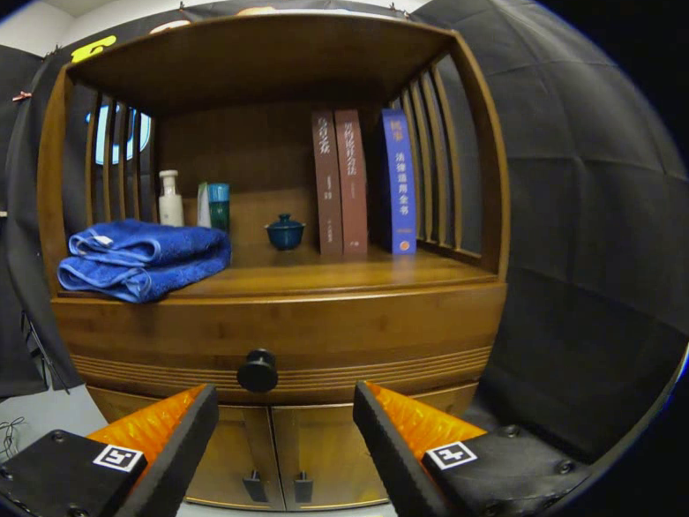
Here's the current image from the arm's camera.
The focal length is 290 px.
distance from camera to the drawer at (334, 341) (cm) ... 26.9
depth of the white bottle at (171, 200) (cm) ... 42.7
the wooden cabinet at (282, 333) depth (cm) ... 25.9
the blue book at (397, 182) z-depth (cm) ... 42.4
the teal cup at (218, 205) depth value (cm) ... 44.1
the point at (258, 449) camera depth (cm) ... 28.6
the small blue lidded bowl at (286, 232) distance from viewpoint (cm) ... 47.1
